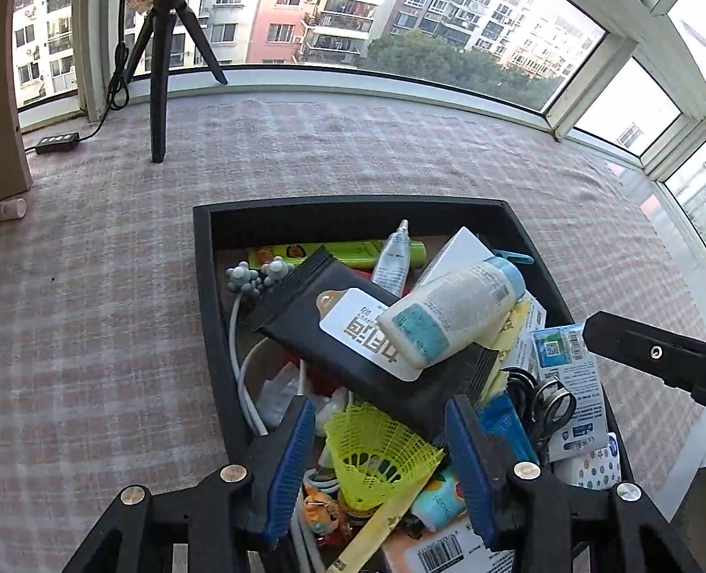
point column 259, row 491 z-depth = 3 inches.
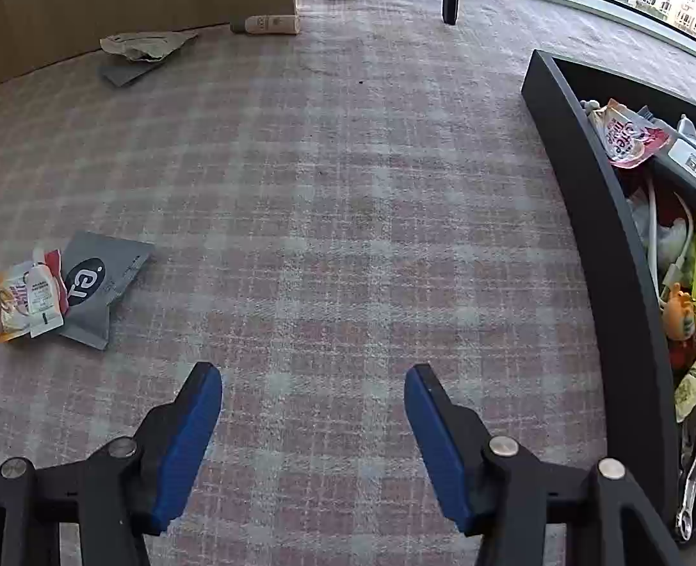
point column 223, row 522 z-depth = 6 inches.
